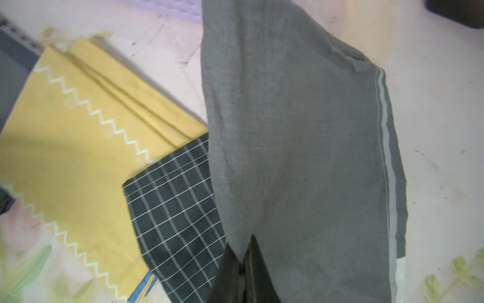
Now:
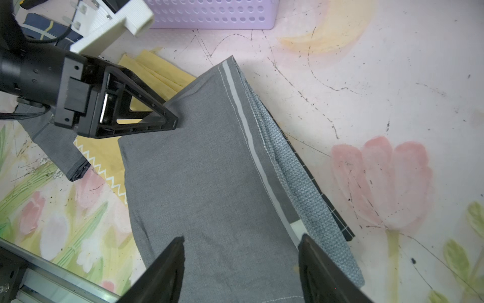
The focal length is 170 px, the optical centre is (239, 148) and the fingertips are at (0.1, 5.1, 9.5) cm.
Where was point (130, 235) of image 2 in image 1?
[87, 284]
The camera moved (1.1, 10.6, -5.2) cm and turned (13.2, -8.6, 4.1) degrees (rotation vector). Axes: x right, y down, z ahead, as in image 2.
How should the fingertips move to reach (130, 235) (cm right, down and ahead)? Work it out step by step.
In image 1: (87, 284)
Lens distortion: small
With the camera's turn undone = (87, 284) rotated by (-13.2, 8.6, -4.1) degrees = (110, 351)
Disparity in y = 351 - 235 = 116 px
Pixels from centre = 351 - 148 = 203 px
Depth = (focal length · move down - pixels from centre · move ahead) / disparity = (170 · 10.6 - 203 · (-5.2)) / 116 = (1802 - (-1055.6)) / 116 = 2857.6 / 116 = 24.6 cm
Right of the camera ≈ -15.8 cm
Down from the camera ≈ 11.7 cm
From the fingertips = (right, down, depth) - fingertips = (-15.8, 11.7, 24.6) - (0.1, 5.1, 9.5) = (-15.9, 6.6, 15.1) cm
If I closed now, would that point be between the fingertips? no
